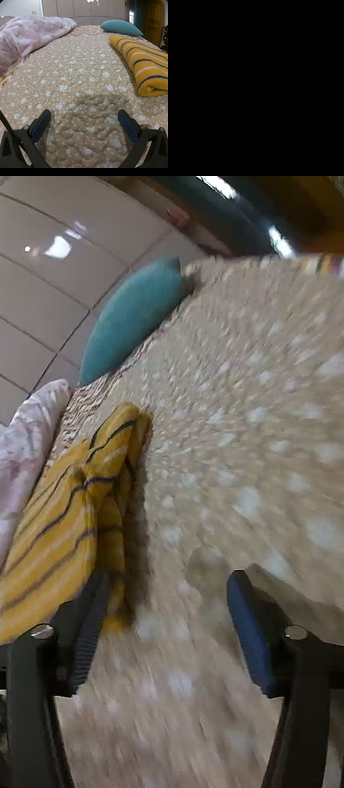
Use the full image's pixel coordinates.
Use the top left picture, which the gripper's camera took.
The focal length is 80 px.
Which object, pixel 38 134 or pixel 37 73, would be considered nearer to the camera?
pixel 38 134

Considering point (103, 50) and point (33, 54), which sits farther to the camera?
point (33, 54)

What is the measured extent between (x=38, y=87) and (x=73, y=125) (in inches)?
4.64

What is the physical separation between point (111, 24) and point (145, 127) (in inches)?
31.66

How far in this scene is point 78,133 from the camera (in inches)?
3.60

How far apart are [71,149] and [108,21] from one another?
91.6cm

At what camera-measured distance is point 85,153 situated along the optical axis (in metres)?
0.070

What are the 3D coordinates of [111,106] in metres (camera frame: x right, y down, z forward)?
(0.043, 0.035, 0.118)

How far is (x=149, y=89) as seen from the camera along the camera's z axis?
0.315 ft

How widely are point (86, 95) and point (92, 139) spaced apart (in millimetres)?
75

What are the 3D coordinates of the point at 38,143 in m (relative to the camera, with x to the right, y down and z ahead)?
(-0.066, 0.084, 0.077)

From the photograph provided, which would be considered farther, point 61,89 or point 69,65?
point 69,65

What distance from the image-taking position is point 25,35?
0.306 metres

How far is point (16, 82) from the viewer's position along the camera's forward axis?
18.2 centimetres

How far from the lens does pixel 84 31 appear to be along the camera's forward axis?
2.242 ft

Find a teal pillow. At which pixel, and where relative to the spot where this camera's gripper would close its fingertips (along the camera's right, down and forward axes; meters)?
(120, 27), offset (0.330, -0.561, 0.414)

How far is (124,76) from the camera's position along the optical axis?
0.163 m

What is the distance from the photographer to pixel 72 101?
132mm
